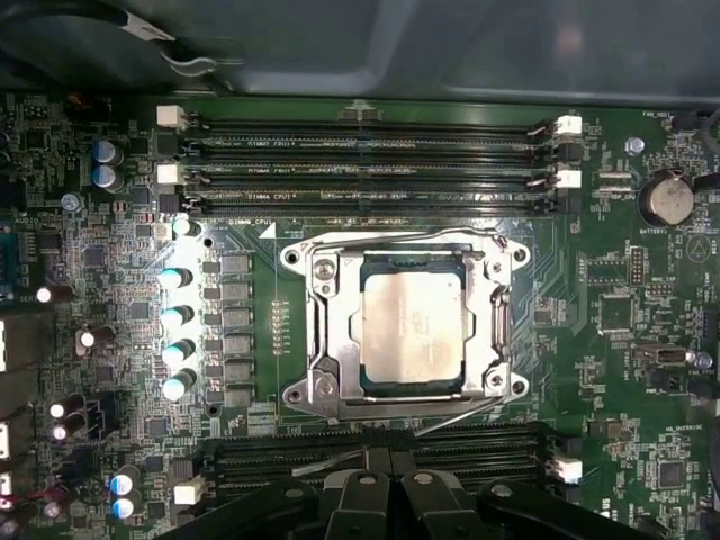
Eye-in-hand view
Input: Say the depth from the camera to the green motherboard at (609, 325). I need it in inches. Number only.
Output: 8
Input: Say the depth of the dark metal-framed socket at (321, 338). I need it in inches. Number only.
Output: 7
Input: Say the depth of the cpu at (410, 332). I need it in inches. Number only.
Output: 7
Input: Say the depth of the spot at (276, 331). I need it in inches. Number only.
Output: 7
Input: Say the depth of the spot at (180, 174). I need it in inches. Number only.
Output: 6
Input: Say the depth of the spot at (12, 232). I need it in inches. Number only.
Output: 7
